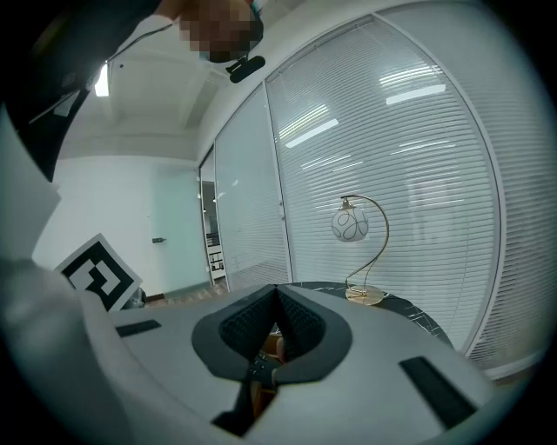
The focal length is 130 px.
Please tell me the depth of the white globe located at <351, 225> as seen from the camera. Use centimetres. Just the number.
39.3
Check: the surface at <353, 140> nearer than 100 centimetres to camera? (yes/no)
yes
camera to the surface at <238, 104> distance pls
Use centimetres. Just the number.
117.3
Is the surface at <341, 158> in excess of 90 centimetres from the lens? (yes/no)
no
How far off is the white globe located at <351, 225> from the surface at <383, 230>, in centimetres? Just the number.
24.4
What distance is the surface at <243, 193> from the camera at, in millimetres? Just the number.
1195
